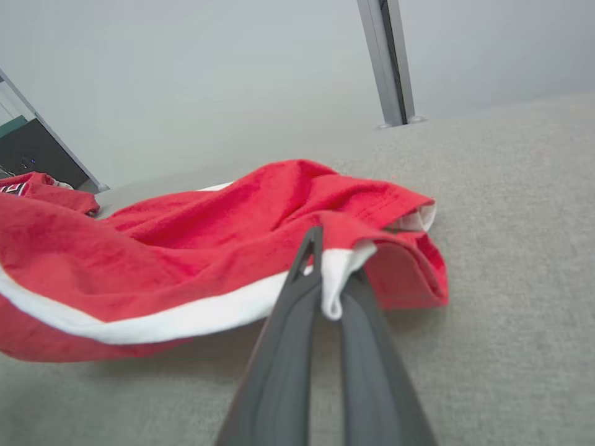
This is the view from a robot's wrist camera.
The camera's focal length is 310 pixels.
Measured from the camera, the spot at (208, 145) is 80 centimeters away.
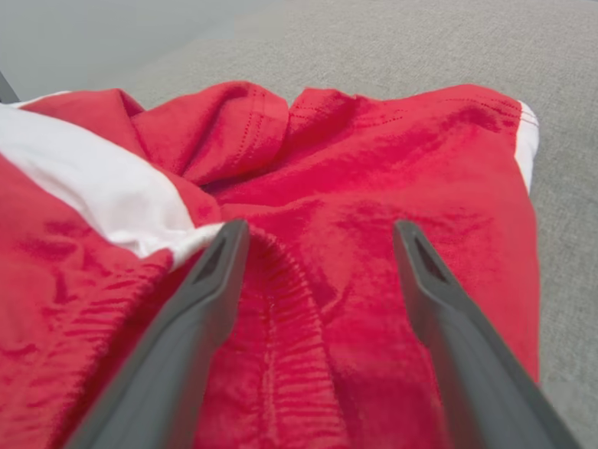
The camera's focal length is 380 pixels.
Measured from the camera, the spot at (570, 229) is 15 centimeters away.
